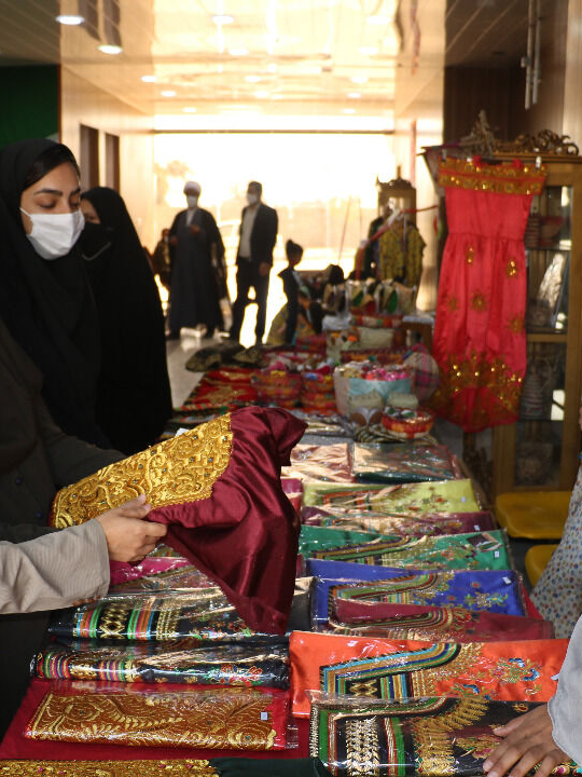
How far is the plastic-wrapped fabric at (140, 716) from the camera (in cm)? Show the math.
Edges: (35, 709), (285, 721)
True size ≈ 36.5 cm
Size in the image = √((285 - 35)² + (721 - 709)²) = 250 px
Focal length ≈ 940 px
Distance = focal length · true size / size in the image = 940 · 36.5 / 250 = 137.2 cm
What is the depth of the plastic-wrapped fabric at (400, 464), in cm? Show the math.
Edges: (352, 463), (455, 460)
True size ≈ 30.1 cm
Size in the image = √((455 - 352)² + (463 - 460)²) = 103 px
Distance = focal length · true size / size in the image = 940 · 30.1 / 103 = 274.7 cm
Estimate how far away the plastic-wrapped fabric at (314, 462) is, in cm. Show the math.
Edges: (282, 469), (352, 469)
True size ≈ 20.6 cm
Size in the image = 352 - 282 = 70 px
Distance = focal length · true size / size in the image = 940 · 20.6 / 70 = 276.6 cm
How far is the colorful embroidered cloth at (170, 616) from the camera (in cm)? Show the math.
Edges: (50, 632), (262, 632)
True size ≈ 35.9 cm
Size in the image = 262 - 50 = 212 px
Distance = focal length · true size / size in the image = 940 · 35.9 / 212 = 159.2 cm
